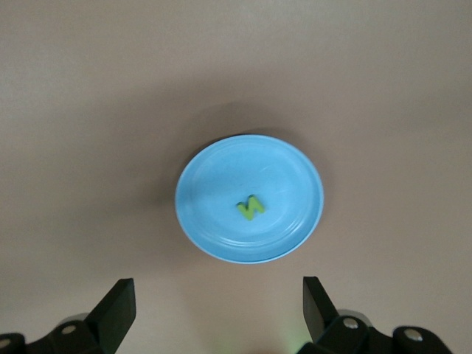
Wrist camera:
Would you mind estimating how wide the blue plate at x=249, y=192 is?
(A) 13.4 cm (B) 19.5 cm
(B)
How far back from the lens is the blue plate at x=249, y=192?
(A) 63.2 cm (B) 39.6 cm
(B)
